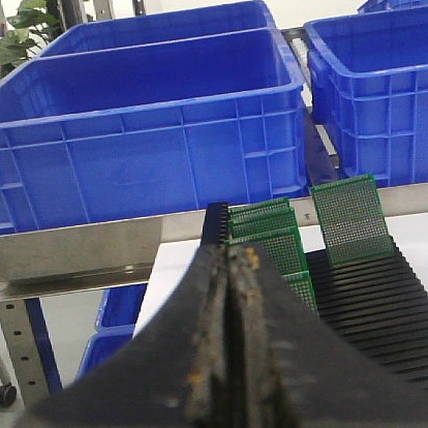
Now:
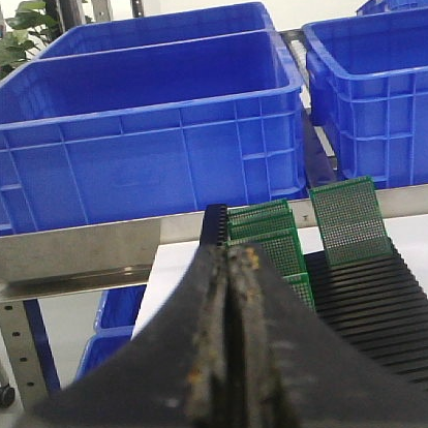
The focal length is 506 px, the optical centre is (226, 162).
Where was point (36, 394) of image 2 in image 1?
[37, 393]
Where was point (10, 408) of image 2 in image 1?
[12, 407]
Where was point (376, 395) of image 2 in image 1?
on the gripper
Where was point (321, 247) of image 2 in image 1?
[322, 245]
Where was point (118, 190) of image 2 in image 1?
[119, 189]
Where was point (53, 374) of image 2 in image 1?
[54, 373]
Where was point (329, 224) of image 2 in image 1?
[330, 223]
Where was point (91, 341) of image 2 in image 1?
[92, 340]
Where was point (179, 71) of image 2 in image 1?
[180, 70]
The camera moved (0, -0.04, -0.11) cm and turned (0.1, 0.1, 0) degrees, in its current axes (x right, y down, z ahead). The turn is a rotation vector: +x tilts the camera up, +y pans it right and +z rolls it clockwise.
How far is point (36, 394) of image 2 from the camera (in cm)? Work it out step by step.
Match in image 1: (37, 393)
Lens distortion: small
Without the rotation = (37, 393) rotated by (-0.1, -0.1, 0) degrees = (36, 394)
Disparity in x = 36 - 36 = 0 px, too small to triangulate
Depth by eye ≈ 87.7 cm
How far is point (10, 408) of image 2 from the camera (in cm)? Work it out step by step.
Match in image 1: (12, 407)
Lens distortion: small
Without the rotation = (12, 407) rotated by (-0.1, -0.1, 0) degrees = (11, 408)
Disparity in x = 11 - 10 = 1 px, too small to triangulate
Depth by eye ≈ 149.9 cm
